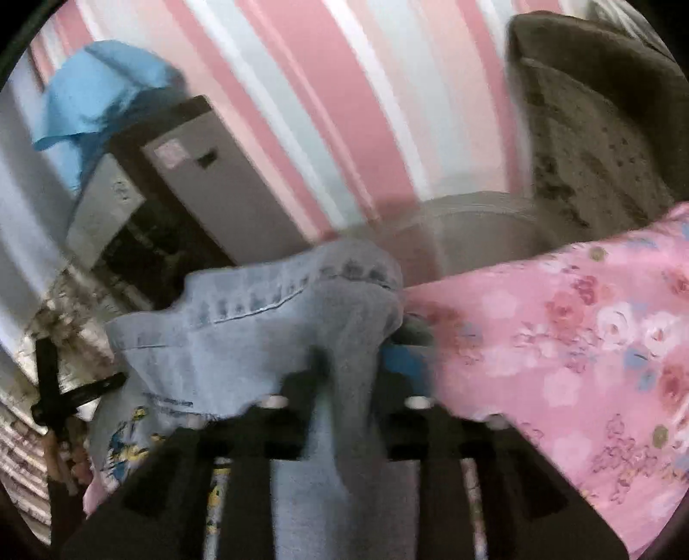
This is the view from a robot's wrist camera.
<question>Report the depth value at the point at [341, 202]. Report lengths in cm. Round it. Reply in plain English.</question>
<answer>Approximately 67 centimeters.</answer>
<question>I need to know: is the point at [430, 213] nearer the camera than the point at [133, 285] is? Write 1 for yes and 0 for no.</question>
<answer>0</answer>
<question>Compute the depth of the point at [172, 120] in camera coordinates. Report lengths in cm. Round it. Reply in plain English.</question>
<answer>I'd say 35 centimeters.</answer>
